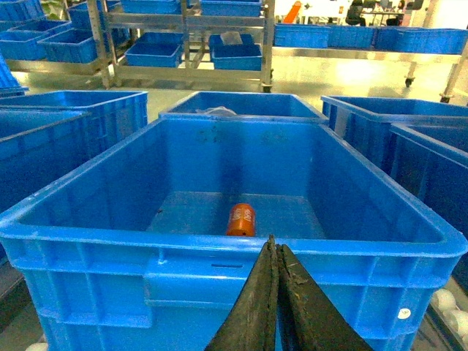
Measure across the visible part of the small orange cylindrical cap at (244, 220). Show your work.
Physical size ~ 4.0 cm
Edge pixels: (229, 220), (254, 220)
Size in the image = 254 - 229 = 25 px
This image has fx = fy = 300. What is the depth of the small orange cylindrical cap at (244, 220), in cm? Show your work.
Distance from the camera = focal length * physical size / size in the image = 300 * 4.0 / 25 = 48.0 cm
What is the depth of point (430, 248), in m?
0.18
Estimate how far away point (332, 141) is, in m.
0.47
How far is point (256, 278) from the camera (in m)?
0.08
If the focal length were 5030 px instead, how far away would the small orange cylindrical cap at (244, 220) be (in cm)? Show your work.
Distance from the camera = focal length * physical size / size in the image = 5030 * 4.0 / 25 = 804.8 cm
